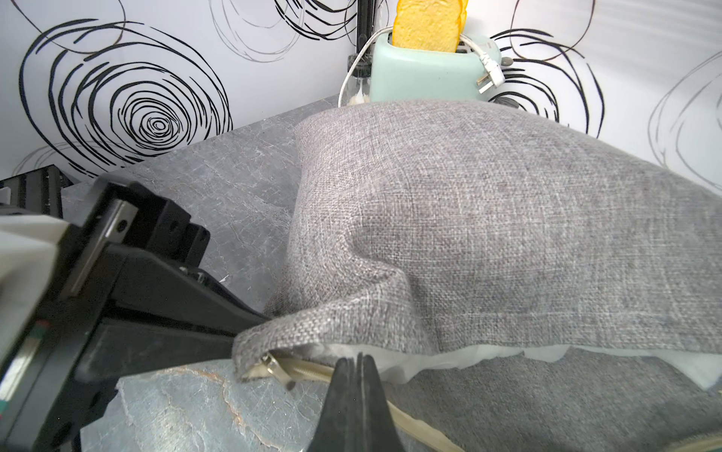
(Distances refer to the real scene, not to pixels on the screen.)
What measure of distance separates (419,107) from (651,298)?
0.633 ft

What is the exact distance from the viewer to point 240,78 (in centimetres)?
57.4

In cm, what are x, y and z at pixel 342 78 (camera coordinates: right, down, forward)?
(-3.6, -39.9, 73.8)

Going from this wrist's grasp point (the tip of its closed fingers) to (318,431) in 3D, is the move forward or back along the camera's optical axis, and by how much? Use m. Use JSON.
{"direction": "back", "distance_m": 0.033}

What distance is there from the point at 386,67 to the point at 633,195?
39.4 cm

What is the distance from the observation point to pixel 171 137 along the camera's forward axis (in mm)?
549

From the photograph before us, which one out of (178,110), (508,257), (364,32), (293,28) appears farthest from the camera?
(364,32)

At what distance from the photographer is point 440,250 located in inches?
5.29

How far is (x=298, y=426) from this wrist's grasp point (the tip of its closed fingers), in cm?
20.9

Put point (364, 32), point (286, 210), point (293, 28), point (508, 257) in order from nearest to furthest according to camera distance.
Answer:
point (508, 257), point (286, 210), point (293, 28), point (364, 32)

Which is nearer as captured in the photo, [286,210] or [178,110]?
[286,210]

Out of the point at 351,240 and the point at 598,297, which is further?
the point at 598,297

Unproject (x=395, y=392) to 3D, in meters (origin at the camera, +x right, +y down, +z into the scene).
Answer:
(0.043, 0.163, 0.265)

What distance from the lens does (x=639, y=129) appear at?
392mm

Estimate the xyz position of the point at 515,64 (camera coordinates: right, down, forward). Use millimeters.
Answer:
(305, -283, 477)

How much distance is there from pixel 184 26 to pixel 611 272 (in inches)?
26.48

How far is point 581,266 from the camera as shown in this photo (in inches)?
5.76

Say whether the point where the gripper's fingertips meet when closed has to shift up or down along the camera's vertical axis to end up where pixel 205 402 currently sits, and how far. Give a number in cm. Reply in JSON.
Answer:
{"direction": "down", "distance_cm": 11.7}

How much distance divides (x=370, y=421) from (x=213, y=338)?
0.276ft

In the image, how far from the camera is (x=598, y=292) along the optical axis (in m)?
0.149

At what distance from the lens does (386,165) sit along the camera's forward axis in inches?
6.14

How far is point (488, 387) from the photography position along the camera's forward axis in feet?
0.883

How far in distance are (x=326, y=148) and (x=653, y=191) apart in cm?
21.5

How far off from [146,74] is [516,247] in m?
0.640

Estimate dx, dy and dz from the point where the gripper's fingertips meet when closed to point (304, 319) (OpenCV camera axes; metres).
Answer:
(-0.021, -0.014, 0.011)

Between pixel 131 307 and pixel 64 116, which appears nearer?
pixel 131 307

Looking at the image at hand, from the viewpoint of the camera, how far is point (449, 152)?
0.523ft
